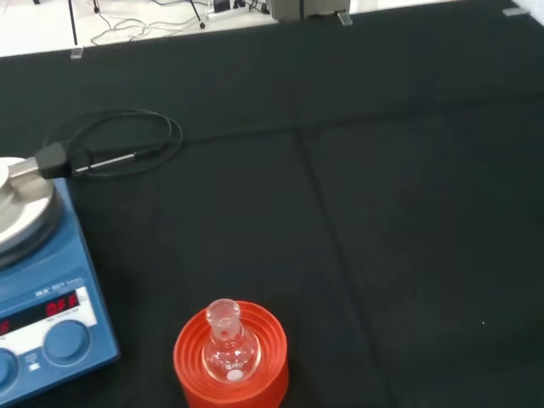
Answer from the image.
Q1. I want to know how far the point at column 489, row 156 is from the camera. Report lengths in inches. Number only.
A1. 26.3

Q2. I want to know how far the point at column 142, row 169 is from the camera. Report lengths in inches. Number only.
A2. 26.8

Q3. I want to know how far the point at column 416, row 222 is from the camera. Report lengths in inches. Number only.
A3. 23.3

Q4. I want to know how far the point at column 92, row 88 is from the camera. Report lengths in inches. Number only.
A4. 32.7

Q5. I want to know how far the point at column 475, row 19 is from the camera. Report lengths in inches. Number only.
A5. 37.0

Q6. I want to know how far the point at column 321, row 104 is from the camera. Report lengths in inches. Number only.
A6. 30.4

